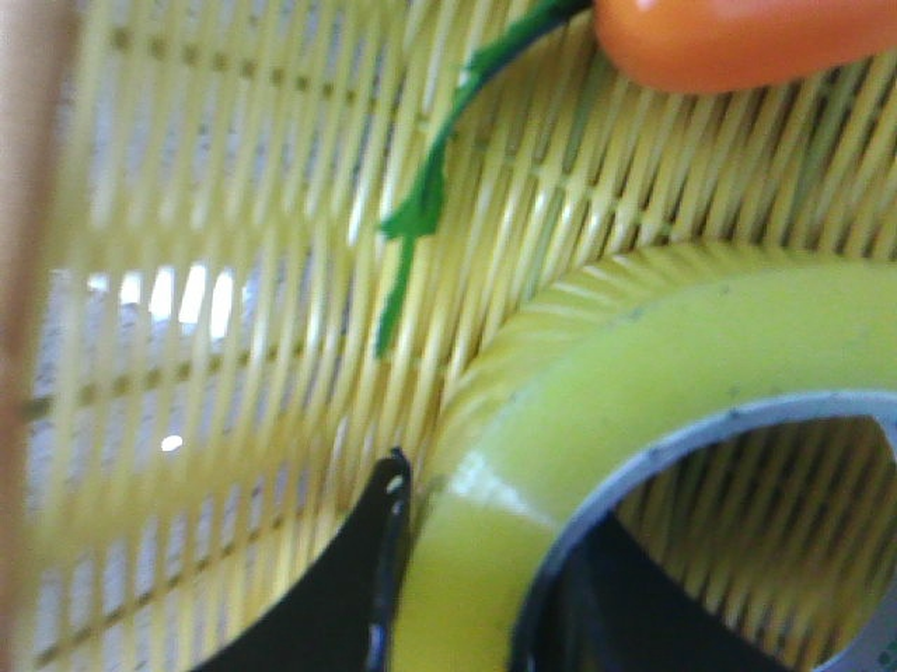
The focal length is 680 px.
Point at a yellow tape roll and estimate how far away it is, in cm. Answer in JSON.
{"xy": [652, 343], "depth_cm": 7.7}
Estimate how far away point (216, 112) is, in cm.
10.2
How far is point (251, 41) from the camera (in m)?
0.10
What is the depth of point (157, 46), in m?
0.09
